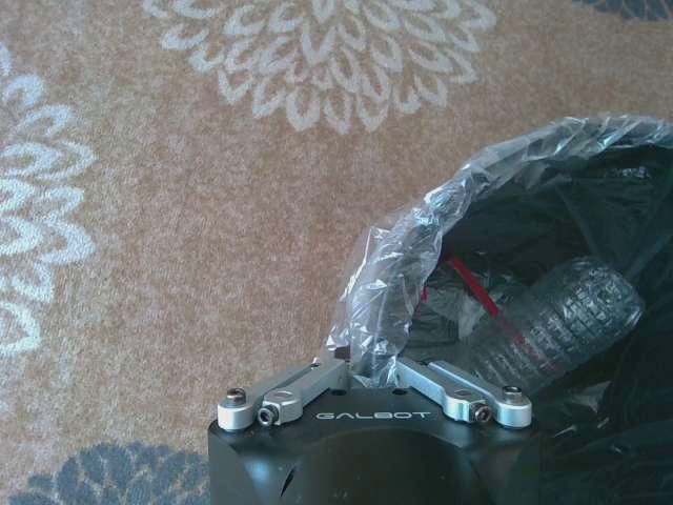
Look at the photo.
(1) What's the camera depth reading for point x=165, y=226, in mm? Digits only.
Solution: 426
(2) Please tell me the depth of point x=320, y=173 as seen from the camera. In mm, please. Digits only.
Solution: 469
(3) I want to know how far point x=587, y=44 is from the camera. In mm, please. Digits only.
Solution: 564
(4) Could you estimate how far point x=199, y=431 is from the camera, in mm? Digits only.
Solution: 389
(5) What's the range from the camera to point x=186, y=242, in mm? Digits only.
Solution: 426
(6) Determine whether point x=86, y=376 is located at a distance greater than 200 mm from the camera.
Solution: yes
